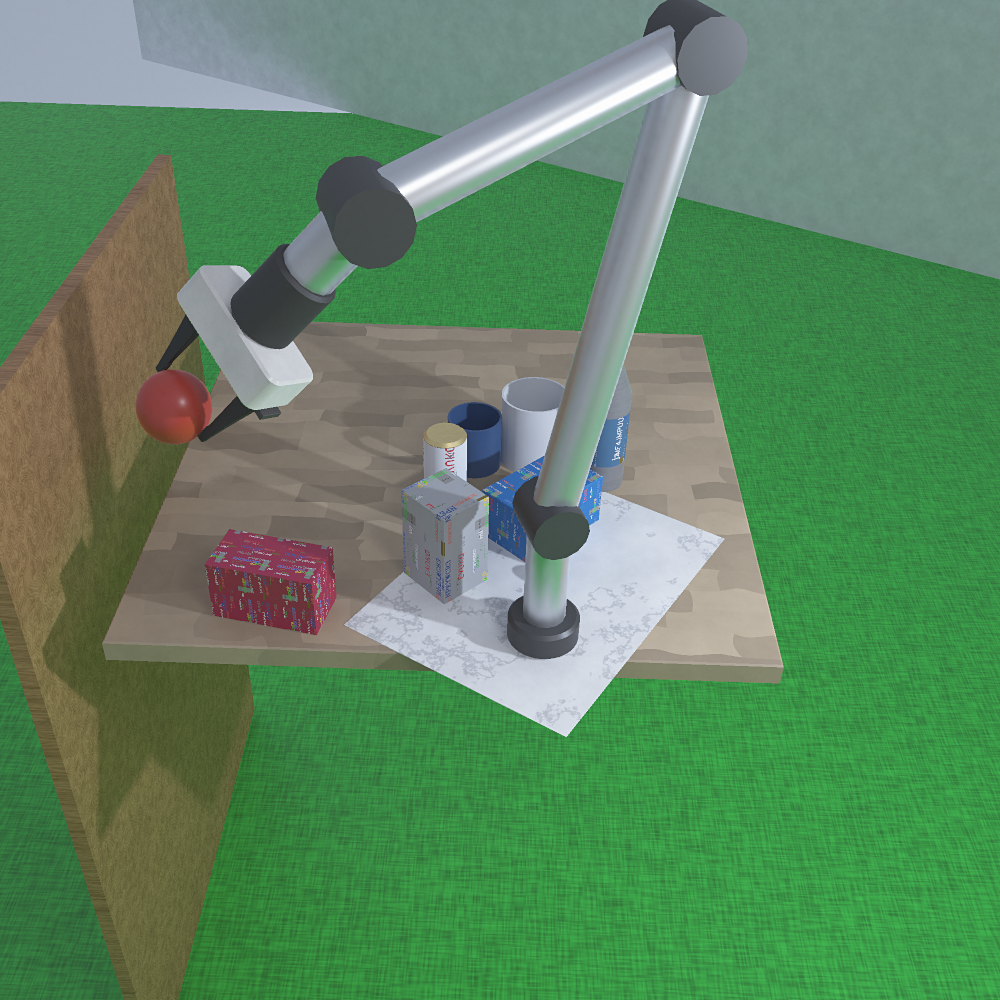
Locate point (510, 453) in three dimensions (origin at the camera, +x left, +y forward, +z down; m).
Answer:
(-0.014, 1.526, -0.063)

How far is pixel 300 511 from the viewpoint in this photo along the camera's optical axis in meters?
1.457

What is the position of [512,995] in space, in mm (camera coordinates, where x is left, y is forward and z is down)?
(-21, 1938, 848)

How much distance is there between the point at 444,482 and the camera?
130.2 cm

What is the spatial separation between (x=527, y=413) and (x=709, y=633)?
379 millimetres

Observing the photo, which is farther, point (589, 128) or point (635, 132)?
point (635, 132)

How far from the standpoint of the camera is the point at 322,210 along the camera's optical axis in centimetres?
84.2

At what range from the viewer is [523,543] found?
1371 mm

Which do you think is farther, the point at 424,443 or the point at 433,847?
the point at 433,847

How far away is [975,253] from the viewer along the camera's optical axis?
4243mm

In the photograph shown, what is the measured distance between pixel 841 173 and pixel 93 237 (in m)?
2.883

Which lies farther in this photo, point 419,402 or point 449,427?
point 419,402

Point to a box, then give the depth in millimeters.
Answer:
(445, 534), 1260 millimeters

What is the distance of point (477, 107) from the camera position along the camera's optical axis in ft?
16.840

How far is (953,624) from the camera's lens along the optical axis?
2.714 meters

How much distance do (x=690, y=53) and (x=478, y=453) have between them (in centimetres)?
69.7

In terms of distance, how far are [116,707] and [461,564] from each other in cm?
58.1

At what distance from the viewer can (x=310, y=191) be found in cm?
474.4
